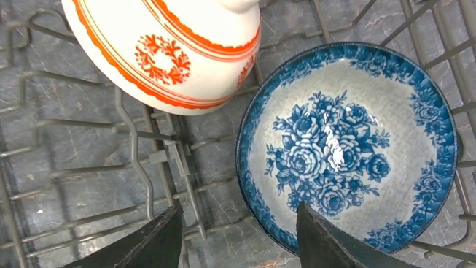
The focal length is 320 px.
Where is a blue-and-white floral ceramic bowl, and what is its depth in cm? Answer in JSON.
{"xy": [348, 136], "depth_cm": 21.0}
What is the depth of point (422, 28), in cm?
24.6
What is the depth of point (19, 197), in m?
0.21
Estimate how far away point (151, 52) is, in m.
0.14
